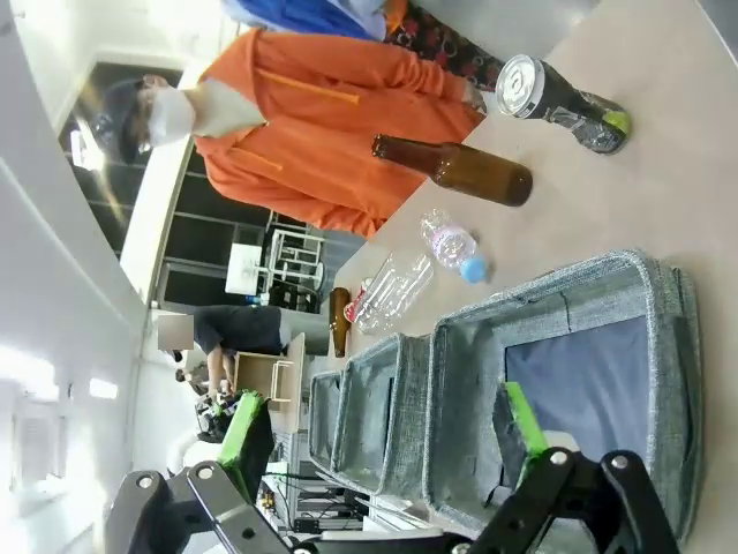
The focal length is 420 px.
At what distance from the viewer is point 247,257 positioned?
17.364ft

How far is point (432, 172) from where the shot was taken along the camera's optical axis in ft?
1.494

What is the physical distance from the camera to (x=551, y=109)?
29.2cm

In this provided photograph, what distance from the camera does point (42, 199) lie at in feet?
7.205

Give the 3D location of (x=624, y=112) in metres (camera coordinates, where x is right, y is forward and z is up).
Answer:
(0.240, 0.319, 0.166)

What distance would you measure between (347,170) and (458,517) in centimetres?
79.2

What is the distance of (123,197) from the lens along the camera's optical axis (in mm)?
4686

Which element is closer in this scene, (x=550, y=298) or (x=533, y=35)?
(x=550, y=298)

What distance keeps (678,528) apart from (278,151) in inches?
38.02

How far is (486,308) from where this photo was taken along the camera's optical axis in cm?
40.0

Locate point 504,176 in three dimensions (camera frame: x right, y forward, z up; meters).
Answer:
(0.155, 0.455, 0.129)

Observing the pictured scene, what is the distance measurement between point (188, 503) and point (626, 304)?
1.123 feet

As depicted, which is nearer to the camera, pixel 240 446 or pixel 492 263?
pixel 240 446

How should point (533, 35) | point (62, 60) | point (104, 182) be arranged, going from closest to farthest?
point (533, 35), point (62, 60), point (104, 182)

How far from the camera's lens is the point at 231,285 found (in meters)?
5.181

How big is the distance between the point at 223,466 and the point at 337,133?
891 mm

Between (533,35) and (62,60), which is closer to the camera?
(533,35)

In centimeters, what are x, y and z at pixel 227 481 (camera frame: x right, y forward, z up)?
(-3.4, 9.0, -4.7)

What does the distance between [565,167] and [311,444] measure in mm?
901

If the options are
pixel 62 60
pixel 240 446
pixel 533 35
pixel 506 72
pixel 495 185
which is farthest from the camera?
pixel 62 60

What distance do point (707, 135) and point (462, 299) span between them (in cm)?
39.8

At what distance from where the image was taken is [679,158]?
0.270 m

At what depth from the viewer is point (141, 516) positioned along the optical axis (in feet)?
0.248
